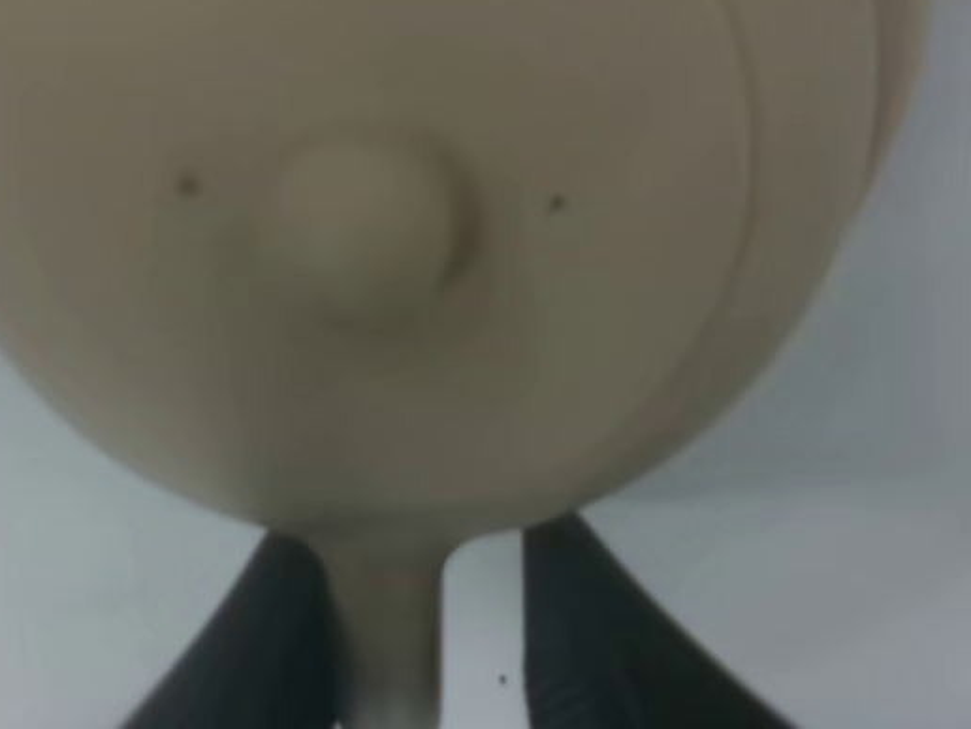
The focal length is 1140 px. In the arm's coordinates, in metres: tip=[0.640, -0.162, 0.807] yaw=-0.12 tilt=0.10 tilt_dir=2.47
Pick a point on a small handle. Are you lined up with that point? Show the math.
Small handle: at (388, 645)
Going straight down, the gripper lands at: (396, 564)
Error right in the image ≈ -0.001 m
Error up in the image ≈ -0.001 m
Image right, in the arm's axes = (cos(yaw), sin(yaw)) = (cos(-0.12), sin(-0.12)) = (0.993, -0.120)
Image up, in the arm's axes = (-sin(yaw), cos(yaw)) = (0.120, 0.993)
Move = error right * image right + error up * image up = -0.001 * (0.993, -0.120) + (-0.001) * (0.120, 0.993) = (-0.001, -0.001) m
New position = tip + move = (0.640, -0.162) + (-0.001, -0.001) = (0.639, -0.163) m
Distance to move = sqrt((-0.001)^2 + (-0.001)^2) = 0.001 m
Lined up (within 0.02 m)? 0.001 < 0.02, so yes
